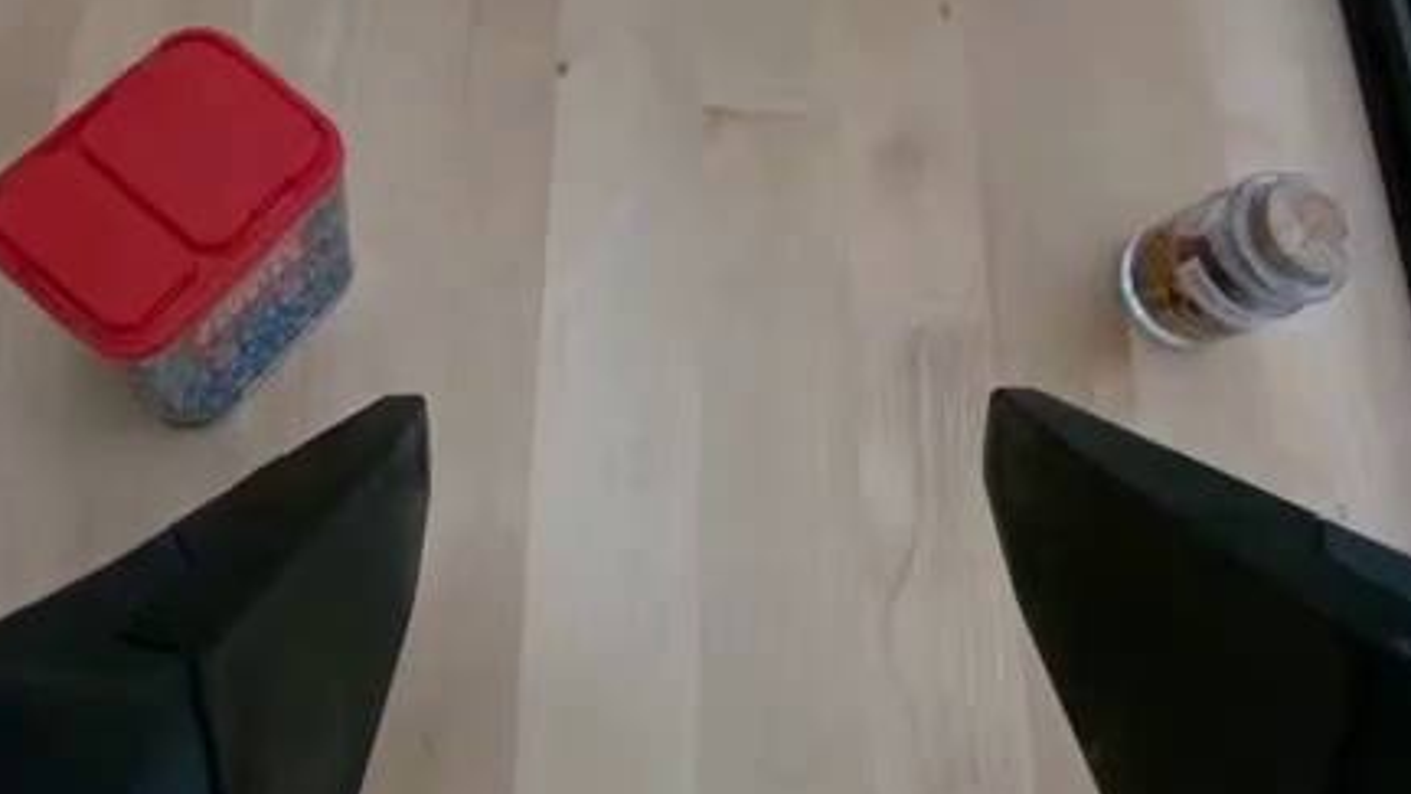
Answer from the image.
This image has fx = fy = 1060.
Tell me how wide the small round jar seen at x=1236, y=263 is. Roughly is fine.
40 mm
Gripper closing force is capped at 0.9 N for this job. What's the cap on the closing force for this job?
The closing force is capped at 0.9 N.
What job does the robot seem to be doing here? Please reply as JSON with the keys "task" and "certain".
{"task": "possibly picking up or moving containers on a wooden table", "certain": false}
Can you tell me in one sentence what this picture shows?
Two black gripper fingers reach over a pale wooden table with a red-lidded plastic tub on the left and a small jar with a pale lid on the right.
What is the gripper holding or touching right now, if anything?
Nothing, it's empty
